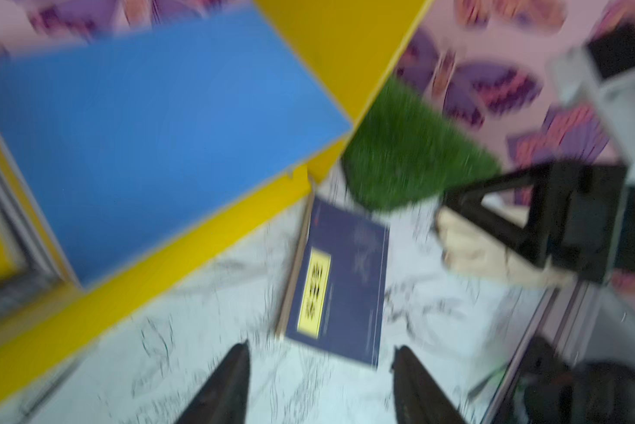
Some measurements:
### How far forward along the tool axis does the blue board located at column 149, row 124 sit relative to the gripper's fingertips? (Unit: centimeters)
19.6cm more.

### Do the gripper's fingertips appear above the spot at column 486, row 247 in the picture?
No.

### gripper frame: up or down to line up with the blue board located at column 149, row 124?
Shift up.

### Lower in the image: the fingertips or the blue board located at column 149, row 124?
The fingertips are lower in the image.

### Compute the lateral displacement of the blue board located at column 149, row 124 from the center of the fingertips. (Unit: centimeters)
15.3cm to the left, roughly.

